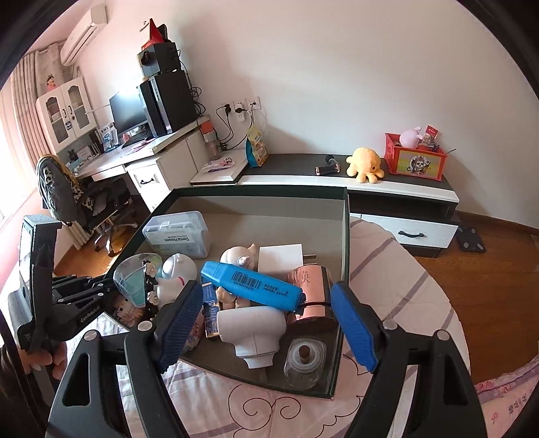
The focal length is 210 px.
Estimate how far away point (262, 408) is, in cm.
13.3
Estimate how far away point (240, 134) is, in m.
1.216
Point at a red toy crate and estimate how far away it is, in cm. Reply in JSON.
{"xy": [403, 161], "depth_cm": 83.8}
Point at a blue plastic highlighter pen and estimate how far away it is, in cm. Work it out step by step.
Position in the image: (249, 285)
Edges: (248, 299), (256, 272)
Size in pixels = √((256 − 248)² + (299 − 272)²) = 28 px
Physical size ≈ 2.4 cm
Depth = focal length × physical size ÷ size in pixels = 210 × 2.4 ÷ 28 = 18.0 cm
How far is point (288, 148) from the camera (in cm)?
122.2
